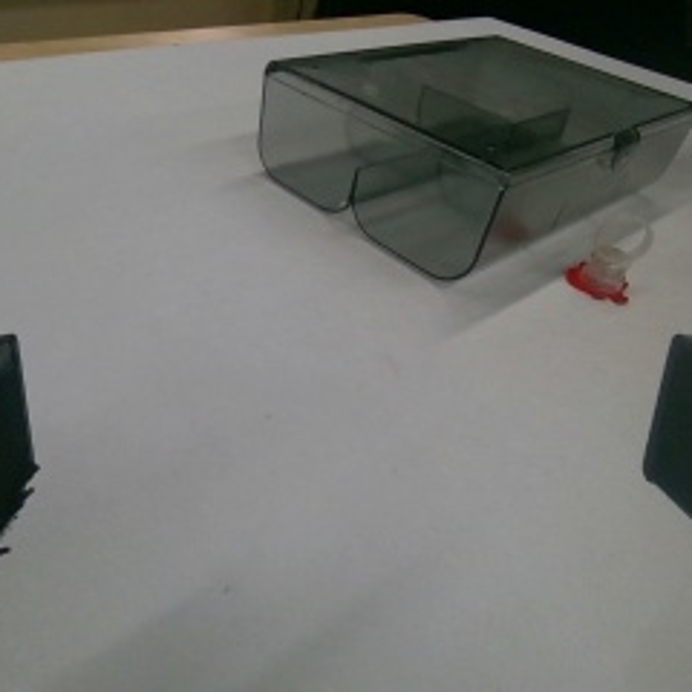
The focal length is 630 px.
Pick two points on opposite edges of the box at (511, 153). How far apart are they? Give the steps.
True size ~ 20.4 cm
Endpoints: (272, 177), (685, 136)
Size in pixels = sqrt((685 - 272)**2 + (177 - 136)**2) = 415 px
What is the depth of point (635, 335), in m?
0.233
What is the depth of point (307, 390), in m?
0.188
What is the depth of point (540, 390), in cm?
20.2
